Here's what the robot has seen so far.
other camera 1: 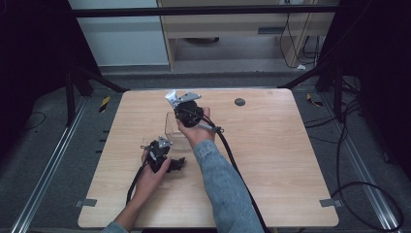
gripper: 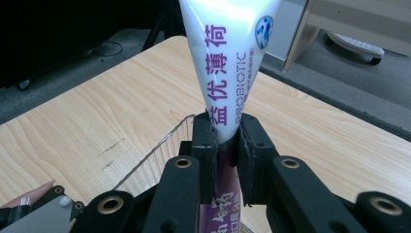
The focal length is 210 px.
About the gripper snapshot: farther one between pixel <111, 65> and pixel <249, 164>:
pixel <111, 65>
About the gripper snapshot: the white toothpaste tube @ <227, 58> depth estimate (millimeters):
80
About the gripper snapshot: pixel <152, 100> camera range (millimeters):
340
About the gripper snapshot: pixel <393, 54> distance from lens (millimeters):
1583
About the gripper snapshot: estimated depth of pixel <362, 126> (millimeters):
321
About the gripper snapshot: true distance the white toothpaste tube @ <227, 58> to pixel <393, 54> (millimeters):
2117
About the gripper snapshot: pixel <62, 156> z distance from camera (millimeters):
268
